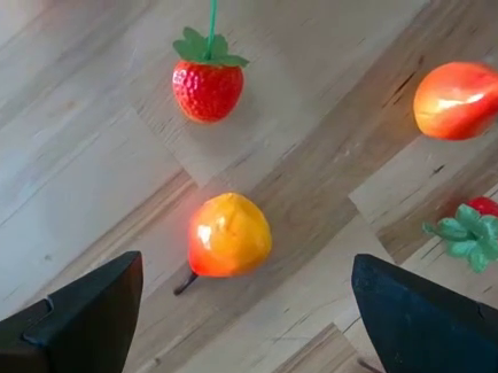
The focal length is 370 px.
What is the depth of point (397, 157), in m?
0.164
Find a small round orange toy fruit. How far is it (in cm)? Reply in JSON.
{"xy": [228, 235], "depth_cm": 13.1}
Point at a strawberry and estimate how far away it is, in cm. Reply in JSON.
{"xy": [474, 233], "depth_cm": 16.1}
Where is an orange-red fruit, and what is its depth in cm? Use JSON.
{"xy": [205, 84], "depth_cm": 13.0}
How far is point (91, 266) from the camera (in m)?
0.153
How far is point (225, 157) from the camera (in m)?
0.153
